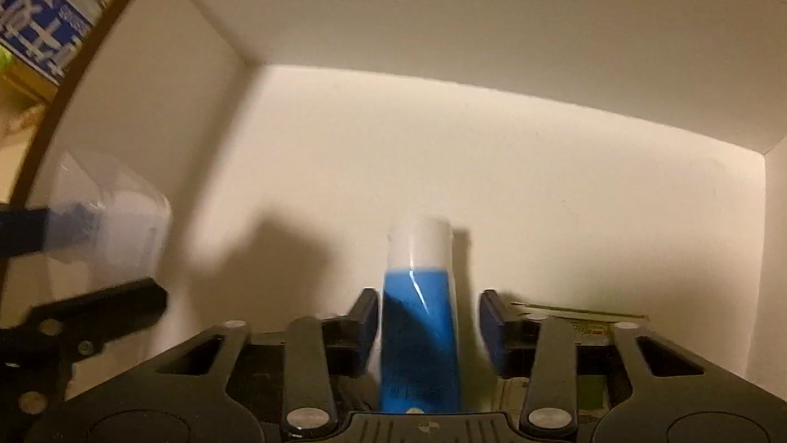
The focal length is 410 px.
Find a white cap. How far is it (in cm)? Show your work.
Position in the image: (421, 241)
Edge pixels: (389, 242), (451, 244)
Size in pixels = sqrt((451 - 389)^2 + (244 - 242)^2) = 62 px
Physical size: about 2.3 cm
Depth = focal length * physical size / size in pixels = 410 * 2.3 / 62 = 15.2 cm
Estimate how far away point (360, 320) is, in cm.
11.0
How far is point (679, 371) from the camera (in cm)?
6.9
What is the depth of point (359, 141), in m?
0.221
